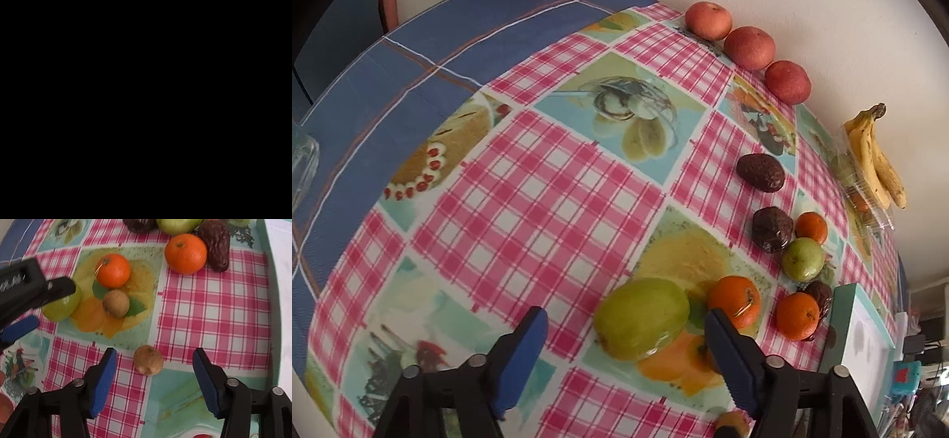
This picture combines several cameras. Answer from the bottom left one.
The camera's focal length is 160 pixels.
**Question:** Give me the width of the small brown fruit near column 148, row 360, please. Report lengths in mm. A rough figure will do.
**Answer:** 23

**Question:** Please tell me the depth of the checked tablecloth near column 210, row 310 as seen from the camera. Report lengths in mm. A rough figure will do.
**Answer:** 136

